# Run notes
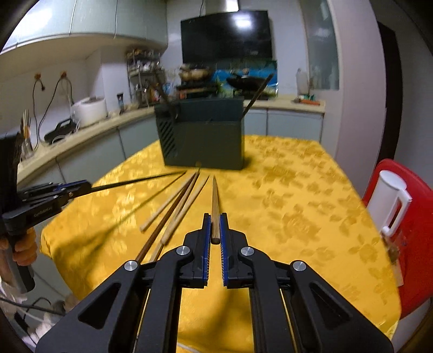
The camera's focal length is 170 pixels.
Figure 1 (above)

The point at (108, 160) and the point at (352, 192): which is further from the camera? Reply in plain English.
Between the point at (108, 160) and the point at (352, 192), the more distant from the lens is the point at (108, 160).
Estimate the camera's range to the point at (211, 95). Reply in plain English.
The camera depth at the point at (211, 95) is 127.9 cm.
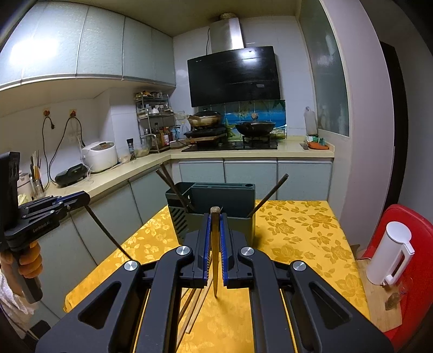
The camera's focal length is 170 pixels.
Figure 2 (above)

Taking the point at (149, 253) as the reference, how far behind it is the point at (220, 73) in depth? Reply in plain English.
Compared with the point at (149, 253), the point at (220, 73) is farther from the lens by 90.5 cm.
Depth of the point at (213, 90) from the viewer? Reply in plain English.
The distance from the camera to the point at (213, 90) is 140.0 cm.
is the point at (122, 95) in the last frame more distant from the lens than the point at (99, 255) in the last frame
Yes
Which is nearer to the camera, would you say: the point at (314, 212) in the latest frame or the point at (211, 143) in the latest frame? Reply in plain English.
In the depth comparison of the point at (314, 212) in the latest frame and the point at (211, 143) in the latest frame, the closer one is the point at (314, 212) in the latest frame.
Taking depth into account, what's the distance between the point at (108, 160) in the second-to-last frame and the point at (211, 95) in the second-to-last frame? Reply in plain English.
As the crow flies, the point at (108, 160) in the second-to-last frame to the point at (211, 95) in the second-to-last frame is 95.1 cm.
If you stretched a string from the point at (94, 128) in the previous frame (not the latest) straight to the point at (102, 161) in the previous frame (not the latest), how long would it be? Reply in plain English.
The point at (102, 161) in the previous frame (not the latest) lies at a distance from the point at (94, 128) in the previous frame (not the latest) of about 18.7 cm.
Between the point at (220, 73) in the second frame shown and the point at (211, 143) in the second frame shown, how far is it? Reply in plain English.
The distance separating the point at (211, 143) in the second frame shown and the point at (220, 73) in the second frame shown is roughly 68.6 cm.
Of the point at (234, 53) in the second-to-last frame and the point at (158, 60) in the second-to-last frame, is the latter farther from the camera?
Yes
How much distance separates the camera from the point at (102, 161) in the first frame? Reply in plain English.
The distance from the camera to the point at (102, 161) in the first frame is 75.4 cm.
